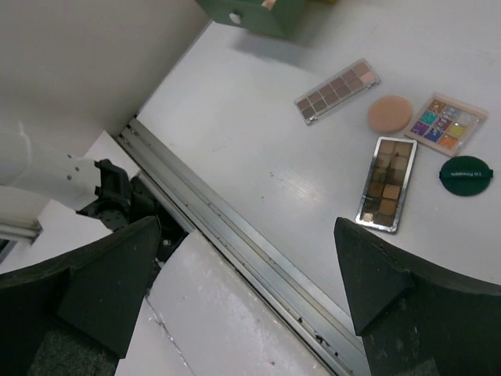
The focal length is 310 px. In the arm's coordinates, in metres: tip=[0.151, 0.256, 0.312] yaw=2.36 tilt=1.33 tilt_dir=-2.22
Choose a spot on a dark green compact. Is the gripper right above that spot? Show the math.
Dark green compact: at (465, 175)
Spot straight below the gripper: (362, 286)
Offset right in the image ≈ 0.138 m
Offset up in the image ≈ 0.120 m
Image right, in the arm's axes = (cos(yaw), sin(yaw)) = (cos(2.36), sin(2.36)) = (-0.710, 0.704)
Image up, in the arm's axes = (-sin(yaw), cos(yaw)) = (-0.704, -0.710)
Move = offset right × image right + offset up × image up = 0.138 × (-0.710, 0.704) + 0.120 × (-0.704, -0.710) = (-0.182, 0.012) m
Goal = tip + move = (0.151, 0.256) + (-0.182, 0.012) = (-0.031, 0.268) m
Distance to move = √((-0.182)² + 0.012²) = 0.182 m
Lined up (within 0.02 m)? 0.182 ≥ 0.02, so no
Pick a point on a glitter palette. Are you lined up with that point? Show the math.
Glitter palette: at (446, 121)
Spot straight below the gripper: (362, 286)
Offset right in the image ≈ 0.137 m
Offset up in the image ≈ 0.200 m
Image right, in the arm's axes = (cos(yaw), sin(yaw)) = (cos(2.36), sin(2.36)) = (-0.710, 0.704)
Image up, in the arm's axes = (-sin(yaw), cos(yaw)) = (-0.704, -0.710)
Move = offset right × image right + offset up × image up = 0.137 × (-0.710, 0.704) + 0.200 × (-0.704, -0.710) = (-0.238, -0.046) m
Goal = tip + move = (0.151, 0.256) + (-0.238, -0.046) = (-0.087, 0.210) m
Distance to move = √((-0.238)² + (-0.046)²) = 0.242 m
Lined up (within 0.02 m)? 0.242 ≥ 0.02, so no
